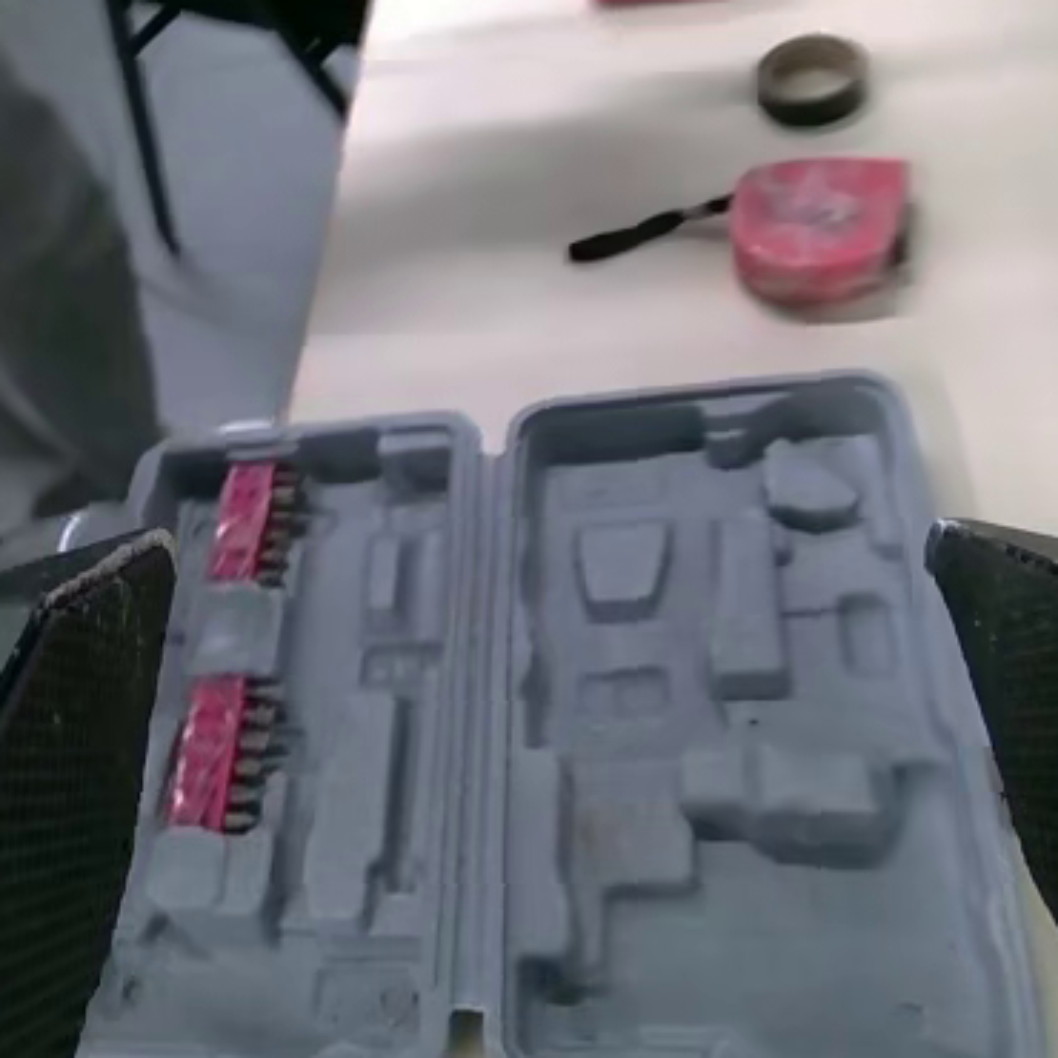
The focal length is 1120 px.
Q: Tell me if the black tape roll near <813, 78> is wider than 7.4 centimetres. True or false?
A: false
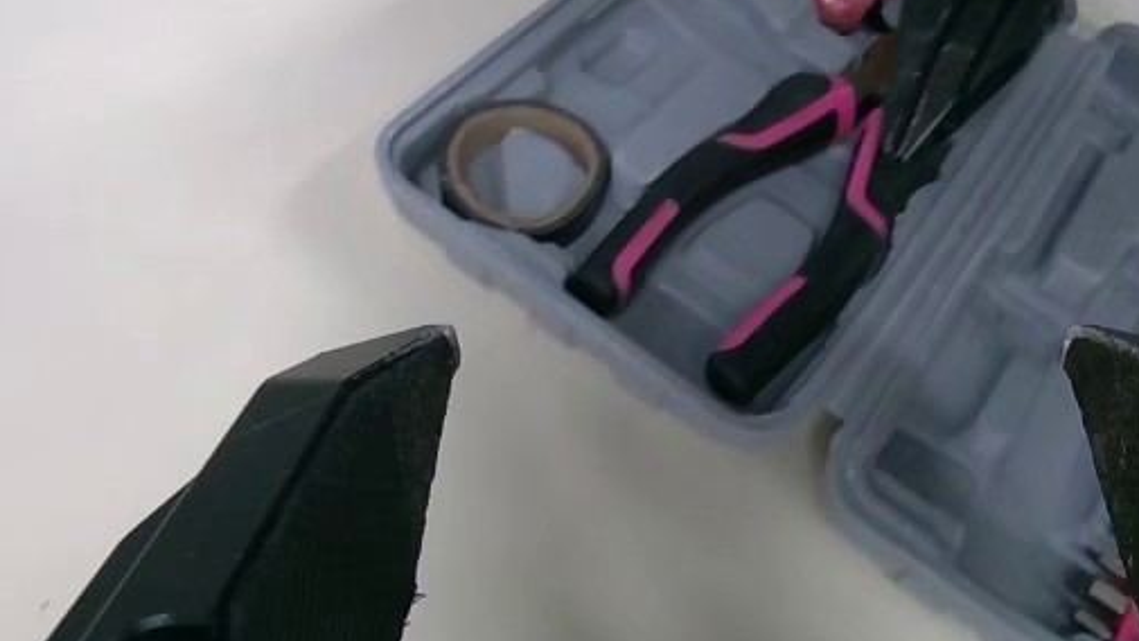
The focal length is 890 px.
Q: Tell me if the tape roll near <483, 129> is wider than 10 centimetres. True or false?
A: false
